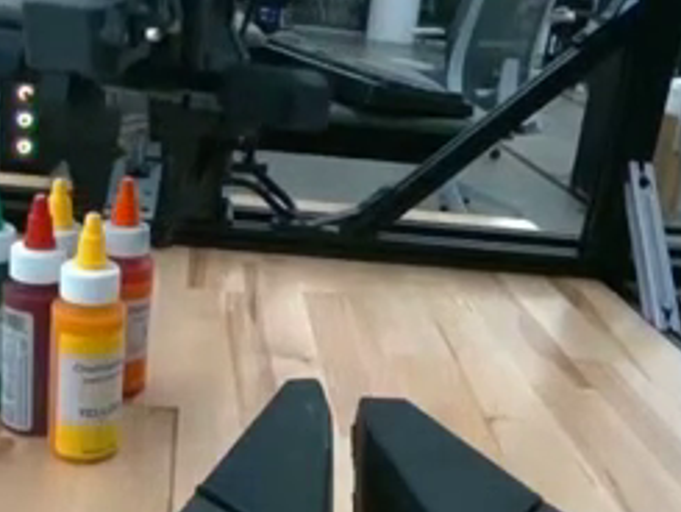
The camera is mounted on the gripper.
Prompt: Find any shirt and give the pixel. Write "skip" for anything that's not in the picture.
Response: skip

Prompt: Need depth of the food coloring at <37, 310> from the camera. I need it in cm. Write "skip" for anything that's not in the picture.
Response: Around 42.1 cm

